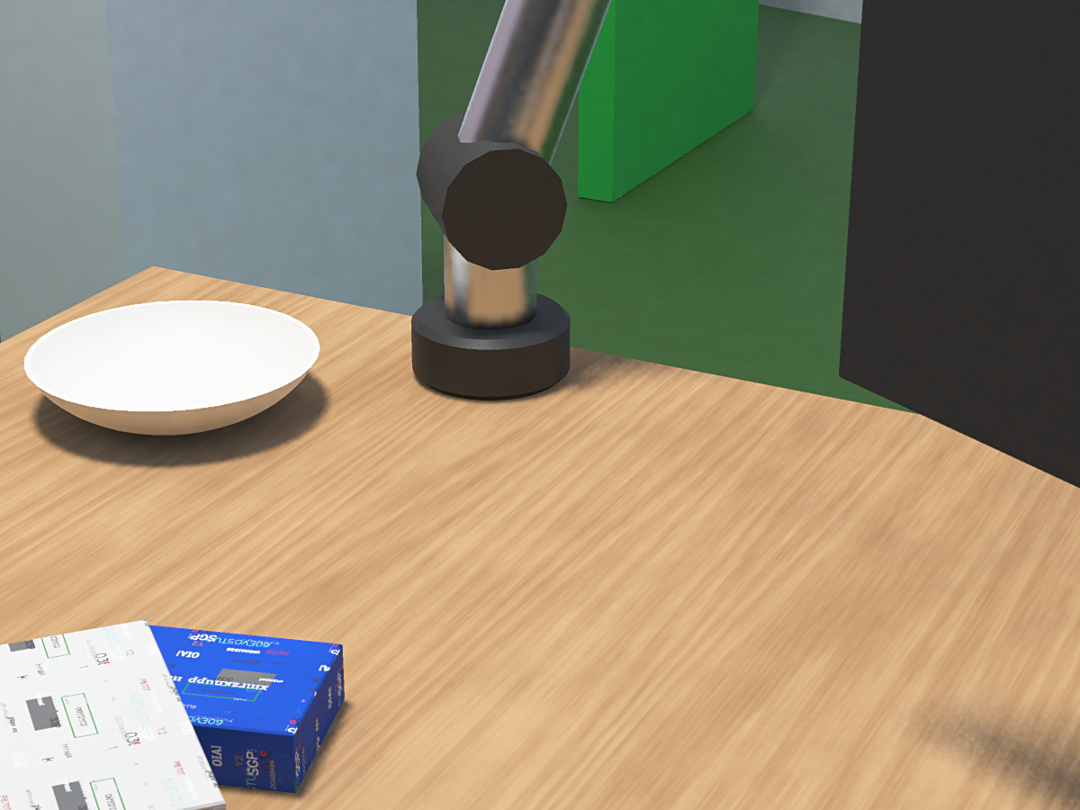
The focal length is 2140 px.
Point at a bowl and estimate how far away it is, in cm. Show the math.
Location: (172, 364)
Edge pixels: (24, 368), (310, 368)
Apparent span = 310 − 24 = 286 px
Actual span ≈ 14.8 cm
Depth = focal length × actual span / apparent span = 2140 × 14.8 / 286 = 110.7 cm
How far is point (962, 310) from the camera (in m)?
0.748
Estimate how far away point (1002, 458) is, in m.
1.081
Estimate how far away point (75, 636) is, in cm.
76.2
